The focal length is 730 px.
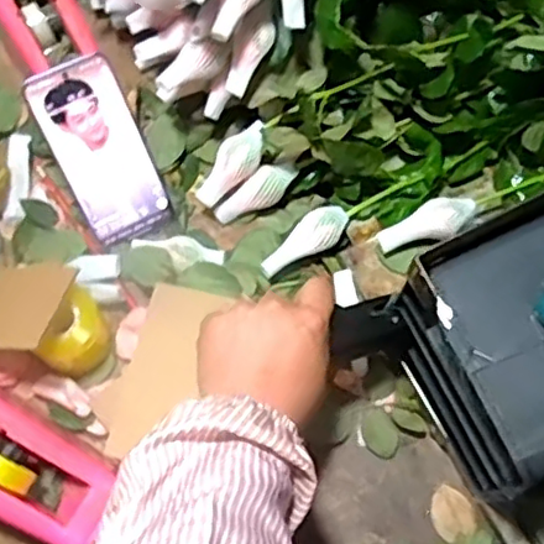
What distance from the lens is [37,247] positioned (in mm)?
644

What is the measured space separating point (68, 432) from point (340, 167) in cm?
30.4

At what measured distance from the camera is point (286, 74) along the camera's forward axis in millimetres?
637

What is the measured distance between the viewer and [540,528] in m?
0.56

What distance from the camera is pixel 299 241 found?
24.05 inches

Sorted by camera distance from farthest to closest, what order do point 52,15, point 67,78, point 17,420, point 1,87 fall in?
point 1,87, point 52,15, point 67,78, point 17,420

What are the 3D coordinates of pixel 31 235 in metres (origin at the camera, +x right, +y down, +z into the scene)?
(-0.213, -0.033, 0.648)

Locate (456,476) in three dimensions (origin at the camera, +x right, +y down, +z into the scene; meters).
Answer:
(0.146, 0.161, 0.578)

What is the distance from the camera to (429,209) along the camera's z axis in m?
0.60

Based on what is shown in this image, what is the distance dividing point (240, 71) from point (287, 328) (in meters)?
0.25

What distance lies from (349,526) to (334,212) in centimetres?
25.1

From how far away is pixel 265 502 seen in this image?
0.38m

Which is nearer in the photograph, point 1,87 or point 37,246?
point 37,246

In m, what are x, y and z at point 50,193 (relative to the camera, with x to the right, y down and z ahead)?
(-0.201, -0.071, 0.662)

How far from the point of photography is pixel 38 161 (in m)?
0.67

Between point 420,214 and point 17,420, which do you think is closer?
point 17,420

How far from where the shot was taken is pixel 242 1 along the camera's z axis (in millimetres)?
554

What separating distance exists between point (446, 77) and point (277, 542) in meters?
0.37

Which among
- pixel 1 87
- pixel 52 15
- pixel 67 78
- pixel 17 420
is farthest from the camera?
pixel 1 87

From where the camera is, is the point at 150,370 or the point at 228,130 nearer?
the point at 150,370

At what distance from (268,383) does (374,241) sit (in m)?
0.20

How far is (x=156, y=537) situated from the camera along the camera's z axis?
1.129 ft

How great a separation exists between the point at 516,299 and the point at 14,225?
432 mm
